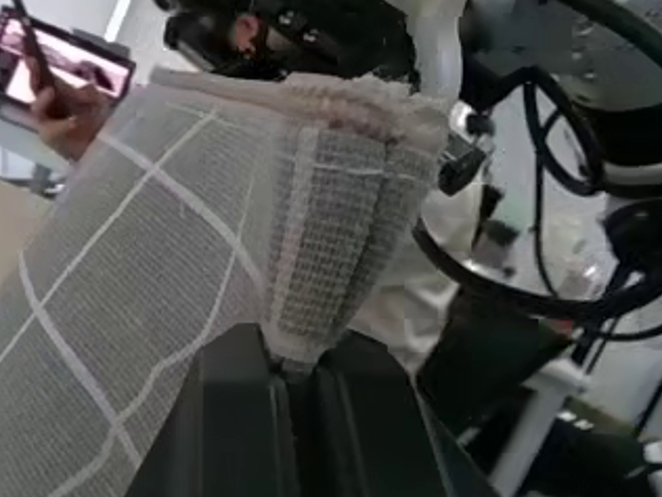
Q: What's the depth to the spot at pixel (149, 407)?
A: 13 cm
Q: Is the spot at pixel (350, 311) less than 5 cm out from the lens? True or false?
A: false
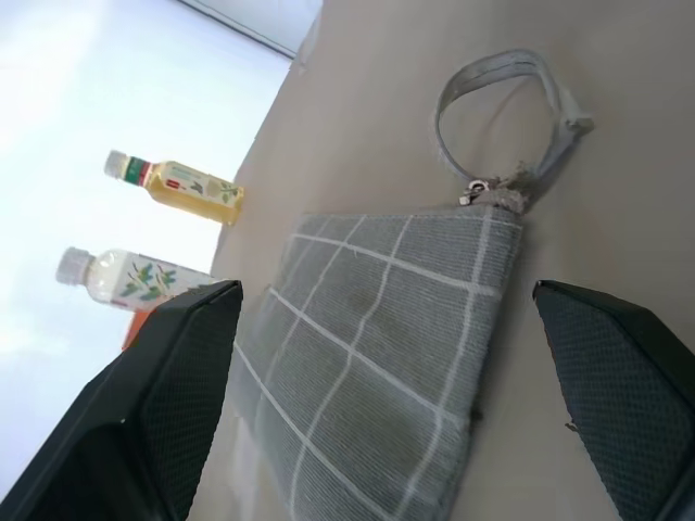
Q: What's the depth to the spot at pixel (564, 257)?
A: 11 cm
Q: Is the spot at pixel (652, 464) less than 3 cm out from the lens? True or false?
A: false
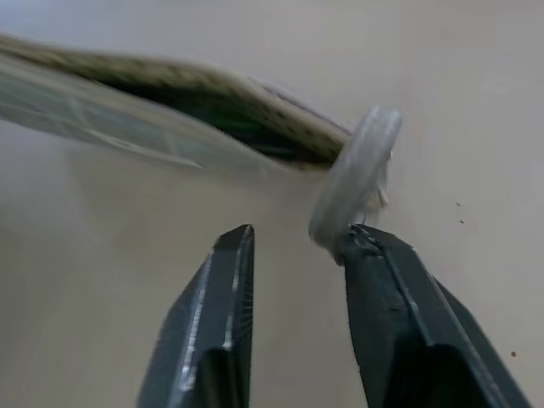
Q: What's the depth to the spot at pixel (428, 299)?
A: 6 cm
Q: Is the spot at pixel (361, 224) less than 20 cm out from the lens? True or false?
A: true
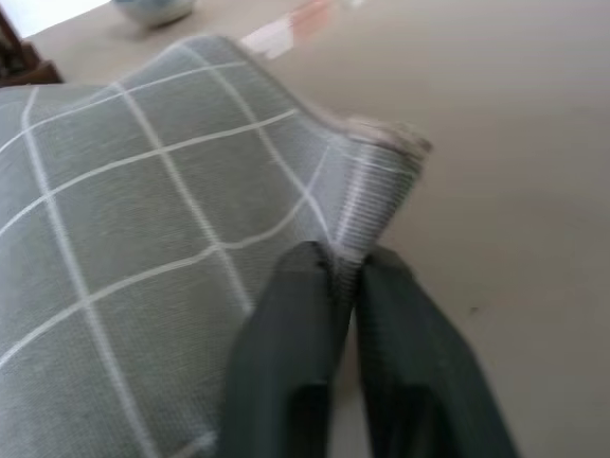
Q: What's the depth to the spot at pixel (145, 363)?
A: 8 cm
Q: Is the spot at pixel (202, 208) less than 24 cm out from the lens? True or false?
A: true
